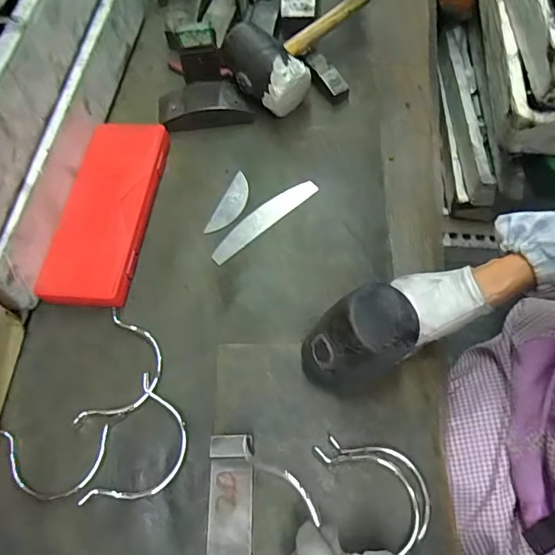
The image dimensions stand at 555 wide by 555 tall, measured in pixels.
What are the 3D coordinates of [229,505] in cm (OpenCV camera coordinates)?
(-4.3, 20.4, 41.7)

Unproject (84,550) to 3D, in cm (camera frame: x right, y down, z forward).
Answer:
(-17.4, 24.5, 41.8)

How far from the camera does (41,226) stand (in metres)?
0.51

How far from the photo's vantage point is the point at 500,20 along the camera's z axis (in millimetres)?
867

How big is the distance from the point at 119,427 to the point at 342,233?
1.066 ft

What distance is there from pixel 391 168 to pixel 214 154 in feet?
0.77

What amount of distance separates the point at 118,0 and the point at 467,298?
635 millimetres

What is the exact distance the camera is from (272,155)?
24.61 inches

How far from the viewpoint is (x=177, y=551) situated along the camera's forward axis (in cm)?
41.3

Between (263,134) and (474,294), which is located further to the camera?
(263,134)

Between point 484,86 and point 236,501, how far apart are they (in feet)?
3.54

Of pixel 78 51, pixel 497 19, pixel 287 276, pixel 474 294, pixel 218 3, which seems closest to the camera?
pixel 474 294

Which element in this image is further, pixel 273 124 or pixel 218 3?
pixel 218 3

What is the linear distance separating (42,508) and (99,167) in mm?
389

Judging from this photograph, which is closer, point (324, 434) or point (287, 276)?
point (324, 434)

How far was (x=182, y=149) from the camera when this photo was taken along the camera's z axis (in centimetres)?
62.9

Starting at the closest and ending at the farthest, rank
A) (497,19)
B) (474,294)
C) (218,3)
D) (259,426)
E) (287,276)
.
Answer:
(474,294) < (259,426) < (287,276) < (218,3) < (497,19)

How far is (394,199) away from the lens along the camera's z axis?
0.58m

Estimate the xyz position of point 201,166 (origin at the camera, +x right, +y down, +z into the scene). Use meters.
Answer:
(-0.101, -0.147, 0.616)

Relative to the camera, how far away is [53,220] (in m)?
0.53

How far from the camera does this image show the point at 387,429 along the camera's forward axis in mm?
447

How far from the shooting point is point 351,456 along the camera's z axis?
17.12 inches

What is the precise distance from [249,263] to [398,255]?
0.566 feet
